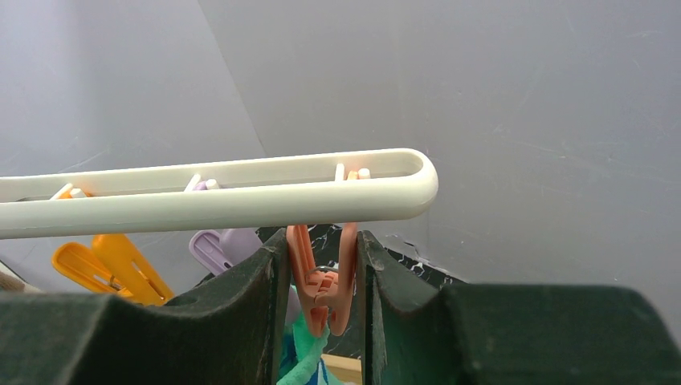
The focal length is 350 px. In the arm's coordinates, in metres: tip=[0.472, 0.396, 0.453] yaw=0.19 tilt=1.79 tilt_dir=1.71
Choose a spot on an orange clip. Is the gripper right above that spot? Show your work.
Orange clip: pixel (324, 286)
Spot straight below the gripper: (322, 237)
Error right in the image: about -0.002 m
Error up in the image: about -0.015 m
Image right, in the arm's axes = (cos(yaw), sin(yaw)) = (cos(0.19), sin(0.19)) = (0.982, 0.189)
Image up, in the arm's axes = (-sin(yaw), cos(yaw)) = (-0.189, 0.982)
Move = error right * image right + error up * image up = -0.002 * (0.982, 0.189) + (-0.015) * (-0.189, 0.982) = (0.001, -0.015) m
Goal = tip + move = (0.472, 0.396) + (0.001, -0.015) = (0.473, 0.381) m
Distance to move = sqrt(0.001^2 + (-0.015)^2) = 0.015 m
Lined up (within 0.02 m)? 0.015 < 0.02, so yes
